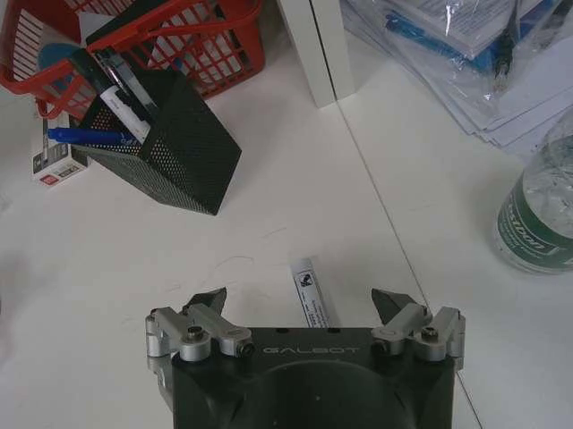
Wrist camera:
Judging by eye, the red basket at x=180, y=37 is 12 inches from the camera.
The depth of point x=50, y=34 is 15 inches.
In the real scene, point x=50, y=34 and the shelf divider at x=313, y=49 are separated by 12 inches, point to point.
Of the blue pen at x=89, y=137 and point x=209, y=49, the lower depth value goes to the blue pen at x=89, y=137.
